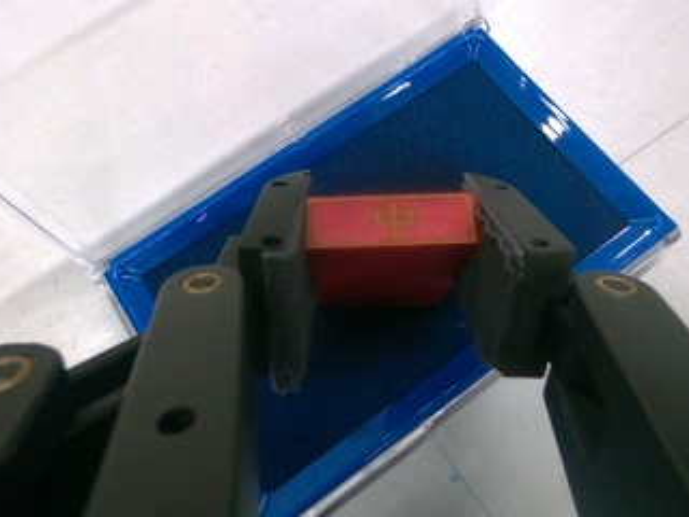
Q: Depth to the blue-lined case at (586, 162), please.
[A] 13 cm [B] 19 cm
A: [A]
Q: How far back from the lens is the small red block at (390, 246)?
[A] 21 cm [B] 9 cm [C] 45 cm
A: [B]
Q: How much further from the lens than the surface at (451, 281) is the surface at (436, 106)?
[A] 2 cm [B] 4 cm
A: [A]
